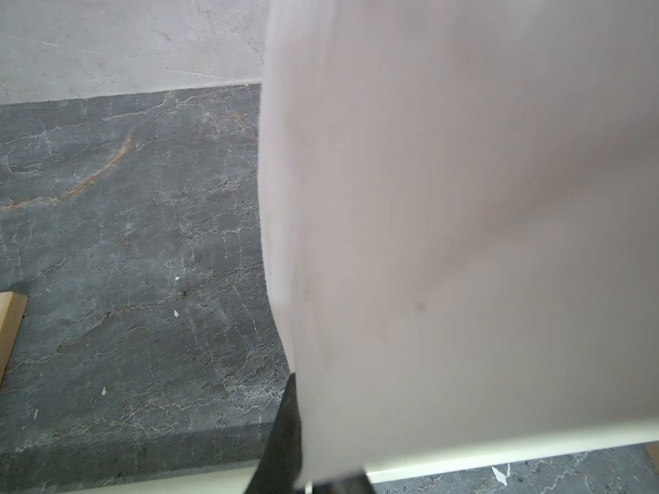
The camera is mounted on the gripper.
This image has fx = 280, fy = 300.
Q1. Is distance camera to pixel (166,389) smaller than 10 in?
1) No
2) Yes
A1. 2)

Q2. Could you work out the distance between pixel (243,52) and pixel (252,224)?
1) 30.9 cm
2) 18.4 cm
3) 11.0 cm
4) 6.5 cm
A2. 2)

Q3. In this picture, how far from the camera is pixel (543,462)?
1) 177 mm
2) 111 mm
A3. 1)

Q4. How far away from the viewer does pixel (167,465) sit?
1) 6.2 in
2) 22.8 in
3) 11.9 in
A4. 1)

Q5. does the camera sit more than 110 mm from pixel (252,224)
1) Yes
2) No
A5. 1)

